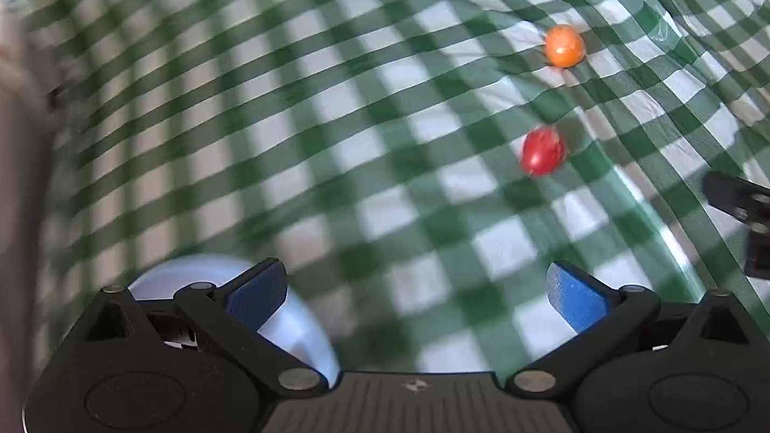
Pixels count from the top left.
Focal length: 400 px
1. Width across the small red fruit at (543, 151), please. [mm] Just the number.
35
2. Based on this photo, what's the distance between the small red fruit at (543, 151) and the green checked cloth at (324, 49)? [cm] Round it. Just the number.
23
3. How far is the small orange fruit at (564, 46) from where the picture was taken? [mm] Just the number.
321
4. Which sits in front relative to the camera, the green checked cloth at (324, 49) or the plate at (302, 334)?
plate
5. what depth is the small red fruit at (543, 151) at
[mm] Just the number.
268
